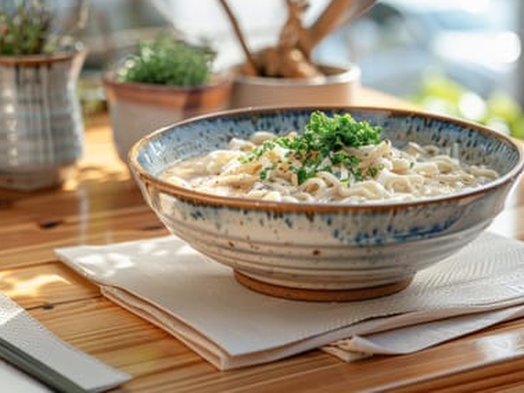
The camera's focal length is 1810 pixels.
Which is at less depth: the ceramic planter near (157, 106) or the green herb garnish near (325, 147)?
The green herb garnish.
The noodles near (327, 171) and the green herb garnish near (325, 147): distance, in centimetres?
2.0 cm.
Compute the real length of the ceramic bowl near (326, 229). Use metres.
0.178 m.
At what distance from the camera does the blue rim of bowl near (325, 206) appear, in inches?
34.6 in.
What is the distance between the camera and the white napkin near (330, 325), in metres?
0.918 m.
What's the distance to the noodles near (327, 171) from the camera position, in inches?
37.2 in.
